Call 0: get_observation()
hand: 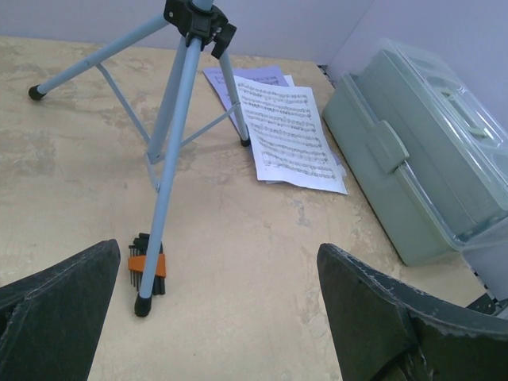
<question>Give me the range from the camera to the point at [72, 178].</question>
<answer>45.8 cm</answer>
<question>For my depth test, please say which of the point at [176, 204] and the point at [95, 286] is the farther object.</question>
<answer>The point at [176, 204]</answer>
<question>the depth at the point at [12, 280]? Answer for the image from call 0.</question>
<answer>35.9 cm</answer>
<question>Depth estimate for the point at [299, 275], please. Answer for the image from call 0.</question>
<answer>53.5 cm</answer>
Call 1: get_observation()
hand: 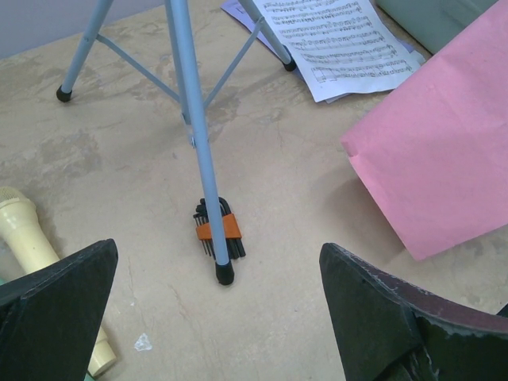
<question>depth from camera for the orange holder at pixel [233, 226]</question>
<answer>39.6 cm</answer>
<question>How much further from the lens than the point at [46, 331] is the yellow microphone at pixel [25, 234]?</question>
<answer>25.9 cm</answer>
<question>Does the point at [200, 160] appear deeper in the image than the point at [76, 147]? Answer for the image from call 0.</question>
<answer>Yes</answer>
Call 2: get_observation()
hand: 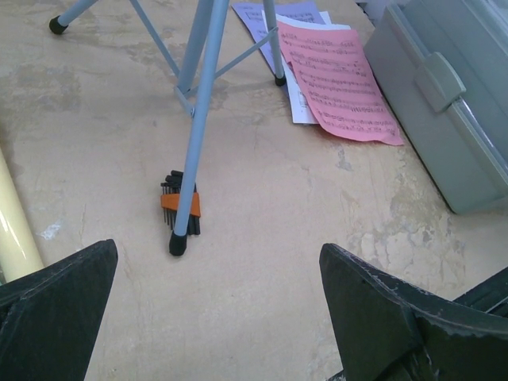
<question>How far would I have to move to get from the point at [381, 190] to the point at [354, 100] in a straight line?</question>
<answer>19.3 cm</answer>
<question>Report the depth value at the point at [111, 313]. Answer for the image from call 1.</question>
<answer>34.8 cm</answer>
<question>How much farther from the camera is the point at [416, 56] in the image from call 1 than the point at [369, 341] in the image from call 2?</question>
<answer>49.5 cm</answer>
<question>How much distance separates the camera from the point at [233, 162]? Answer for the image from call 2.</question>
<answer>48.0 cm</answer>
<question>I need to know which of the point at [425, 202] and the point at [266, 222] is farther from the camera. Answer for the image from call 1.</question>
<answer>The point at [266, 222]</answer>
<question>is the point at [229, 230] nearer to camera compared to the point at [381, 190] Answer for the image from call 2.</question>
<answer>Yes</answer>
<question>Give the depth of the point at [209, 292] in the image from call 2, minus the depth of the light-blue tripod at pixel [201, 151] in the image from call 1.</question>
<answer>6.7 cm</answer>
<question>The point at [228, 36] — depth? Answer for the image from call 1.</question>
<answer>59.8 cm</answer>
